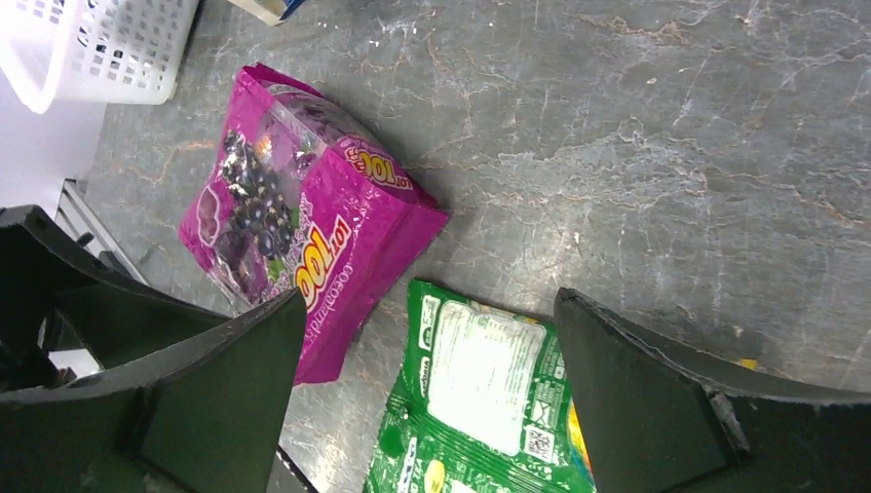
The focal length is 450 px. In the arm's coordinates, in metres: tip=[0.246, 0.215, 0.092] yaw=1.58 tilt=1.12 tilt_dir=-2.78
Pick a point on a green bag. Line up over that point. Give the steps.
Green bag: at (479, 435)
Spot straight below the gripper: (529, 299)
Error right in the picture ≈ -0.016 m
Error up in the picture ≈ -0.062 m
Picture right, in the arm's axes = (cos(yaw), sin(yaw)) = (cos(1.58), sin(1.58)) = (-0.009, 1.000)
Picture up, in the arm's axes = (-sin(yaw), cos(yaw)) = (-1.000, -0.009)
Move = error right × picture right + error up × picture up = -0.016 × (-0.009, 1.000) + (-0.062) × (-1.000, -0.009) = (0.062, -0.015) m
Goal = tip + move = (0.246, 0.215) + (0.062, -0.015) = (0.308, 0.200) m
Length of the move = √(0.062² + (-0.015)²) = 0.064 m
Lined up to begin with (within 0.02 m)? 0.064 ≥ 0.02, so no
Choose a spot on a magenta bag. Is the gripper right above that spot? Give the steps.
Magenta bag: at (312, 220)
Spot straight below the gripper: (529, 299)
Error right in the picture ≈ -0.097 m
Error up in the picture ≈ 0.041 m
Picture right, in the arm's axes = (cos(yaw), sin(yaw)) = (cos(1.58), sin(1.58)) = (-0.009, 1.000)
Picture up, in the arm's axes = (-sin(yaw), cos(yaw)) = (-1.000, -0.009)
Move = error right × picture right + error up × picture up = -0.097 × (-0.009, 1.000) + 0.041 × (-1.000, -0.009) = (-0.040, -0.097) m
Goal = tip + move = (0.246, 0.215) + (-0.040, -0.097) = (0.206, 0.118) m
Length of the move = √((-0.040)² + (-0.097)²) = 0.105 m
Lined up (within 0.02 m)? 0.105 ≥ 0.02, so no
